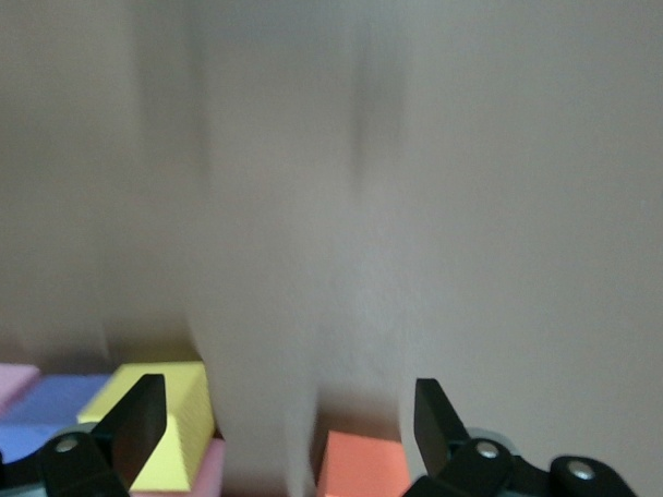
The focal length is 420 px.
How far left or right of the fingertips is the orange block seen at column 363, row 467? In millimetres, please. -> right by 43 millimeters
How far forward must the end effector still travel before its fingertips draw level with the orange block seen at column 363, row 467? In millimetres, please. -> about 127 millimeters
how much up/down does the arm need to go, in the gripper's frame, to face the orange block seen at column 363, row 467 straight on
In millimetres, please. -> down by 112 millimeters
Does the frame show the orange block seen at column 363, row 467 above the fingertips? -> no
